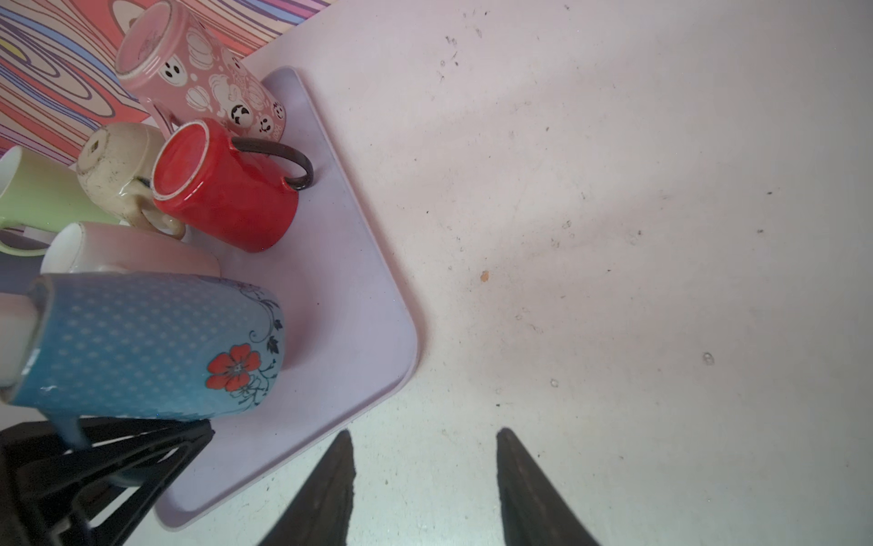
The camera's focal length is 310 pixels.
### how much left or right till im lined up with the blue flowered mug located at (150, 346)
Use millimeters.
For the blue flowered mug located at (150, 346): 136 millimeters to the left.

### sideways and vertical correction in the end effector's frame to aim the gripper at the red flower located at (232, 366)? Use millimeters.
The sideways and vertical offset from the gripper's axis to the red flower located at (232, 366) is 110 millimeters to the left and 42 millimeters down.

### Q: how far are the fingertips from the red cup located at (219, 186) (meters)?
The red cup located at (219, 186) is 0.240 meters away.

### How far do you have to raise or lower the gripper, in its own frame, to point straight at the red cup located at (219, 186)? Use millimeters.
The gripper's vertical error to the red cup located at (219, 186), expressed in its own frame, is 36 millimeters up.

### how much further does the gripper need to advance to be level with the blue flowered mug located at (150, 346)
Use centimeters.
6.4 centimeters ahead.

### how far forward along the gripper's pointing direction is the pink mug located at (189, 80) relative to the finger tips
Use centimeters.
Approx. 24.3 centimeters.

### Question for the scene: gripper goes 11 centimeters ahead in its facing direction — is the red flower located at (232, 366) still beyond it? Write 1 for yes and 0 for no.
0

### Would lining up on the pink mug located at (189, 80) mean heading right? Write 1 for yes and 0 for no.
0

